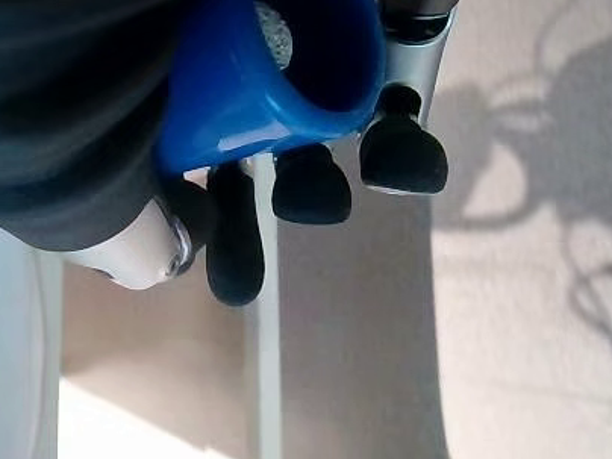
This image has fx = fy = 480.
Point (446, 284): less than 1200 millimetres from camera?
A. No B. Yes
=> B
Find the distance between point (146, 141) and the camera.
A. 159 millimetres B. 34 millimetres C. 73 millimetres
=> C
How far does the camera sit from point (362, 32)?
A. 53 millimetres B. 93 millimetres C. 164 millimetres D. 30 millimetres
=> B
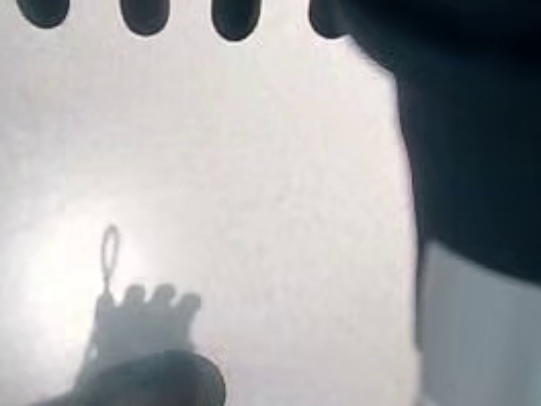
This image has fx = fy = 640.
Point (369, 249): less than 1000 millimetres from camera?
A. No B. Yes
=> B
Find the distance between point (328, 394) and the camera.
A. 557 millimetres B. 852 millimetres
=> A
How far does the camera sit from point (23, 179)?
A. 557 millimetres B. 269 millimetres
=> A
